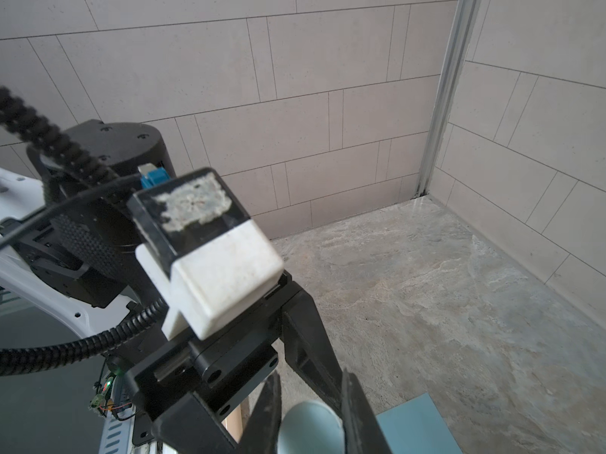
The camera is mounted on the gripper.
Question: What distance separates pixel (580,275) from the camera? Report lengths in inches. Use a full sentence.
Answer: The depth at pixel (580,275) is 18.7in.

Question: Which is further off, pixel (175,142) or pixel (367,410)? Use a full sentence.
Answer: Of the pair pixel (175,142) and pixel (367,410), the one farther out is pixel (175,142).

Question: For my depth test, please say which of pixel (426,389) and pixel (456,311) is the farther object. Use a full sentence.
Answer: Of pixel (426,389) and pixel (456,311), the one farther from the camera is pixel (456,311).

Question: Guess how far pixel (182,16) is from the lens. Report lengths in inches. Use a full sentence.
Answer: Relative to the camera, pixel (182,16) sits at a depth of 18.5in.

Question: Roughly how far is pixel (456,311) from pixel (175,142) in the actual scene? Report lengths in inches. Use a full sentence.
Answer: A straight line from pixel (456,311) to pixel (175,142) would be 26.2in long.

